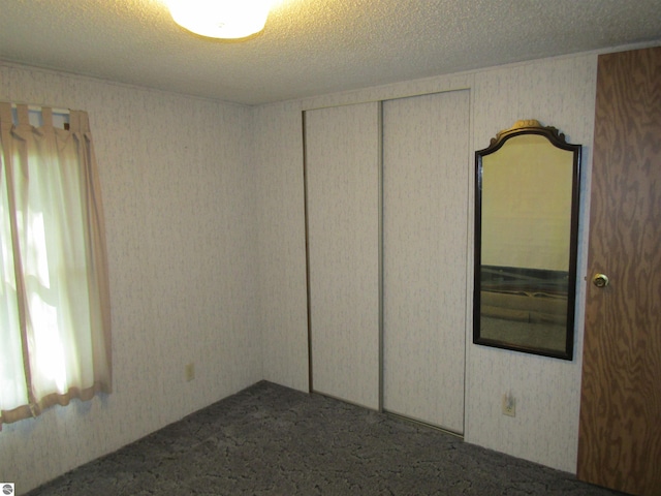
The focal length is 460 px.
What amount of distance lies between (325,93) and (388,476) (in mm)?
2474

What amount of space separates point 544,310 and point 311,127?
2003 millimetres

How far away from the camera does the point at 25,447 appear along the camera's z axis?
2.43 metres

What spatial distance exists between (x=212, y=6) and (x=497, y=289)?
210cm

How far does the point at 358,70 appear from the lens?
258cm

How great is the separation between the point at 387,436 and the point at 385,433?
39 millimetres

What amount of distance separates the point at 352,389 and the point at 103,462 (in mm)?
1678

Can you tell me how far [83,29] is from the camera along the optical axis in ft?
6.07

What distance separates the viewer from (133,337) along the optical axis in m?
2.92

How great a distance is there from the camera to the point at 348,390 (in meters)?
3.43

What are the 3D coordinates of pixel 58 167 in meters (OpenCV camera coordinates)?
(-1.46, -0.43, 2.45)

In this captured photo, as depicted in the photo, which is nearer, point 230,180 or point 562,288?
point 562,288

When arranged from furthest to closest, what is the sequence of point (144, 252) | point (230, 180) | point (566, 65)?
point (230, 180) → point (144, 252) → point (566, 65)

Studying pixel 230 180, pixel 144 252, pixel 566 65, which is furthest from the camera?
pixel 230 180

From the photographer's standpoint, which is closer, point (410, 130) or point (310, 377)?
point (410, 130)

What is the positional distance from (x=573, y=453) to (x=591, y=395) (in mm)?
385

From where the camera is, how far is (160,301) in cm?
307

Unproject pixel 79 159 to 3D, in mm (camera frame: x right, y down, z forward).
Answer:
(-1399, -491, 2543)

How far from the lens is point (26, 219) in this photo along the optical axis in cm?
234

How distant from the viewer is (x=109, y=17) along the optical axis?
5.63ft

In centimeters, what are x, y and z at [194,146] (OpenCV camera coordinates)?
(-96, -72, 323)

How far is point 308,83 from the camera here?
2.87m

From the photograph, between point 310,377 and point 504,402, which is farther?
point 310,377
